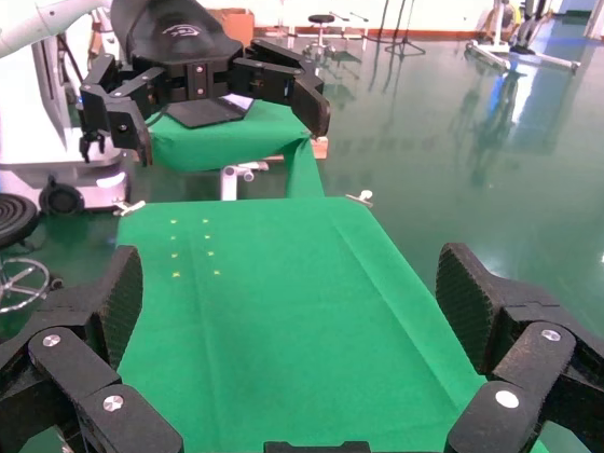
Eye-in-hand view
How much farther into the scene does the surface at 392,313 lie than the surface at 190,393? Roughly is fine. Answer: Approx. 0.16 m
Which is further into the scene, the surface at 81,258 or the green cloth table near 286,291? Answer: The surface at 81,258
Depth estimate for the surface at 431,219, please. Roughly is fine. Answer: Approx. 2.15 m
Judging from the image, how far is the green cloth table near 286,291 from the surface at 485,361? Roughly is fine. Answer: Approx. 0.70 m
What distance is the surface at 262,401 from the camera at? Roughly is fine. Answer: Approx. 0.62 m
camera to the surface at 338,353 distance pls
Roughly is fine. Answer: Approx. 0.70 m
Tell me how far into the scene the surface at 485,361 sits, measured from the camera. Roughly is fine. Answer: Approx. 0.12 m
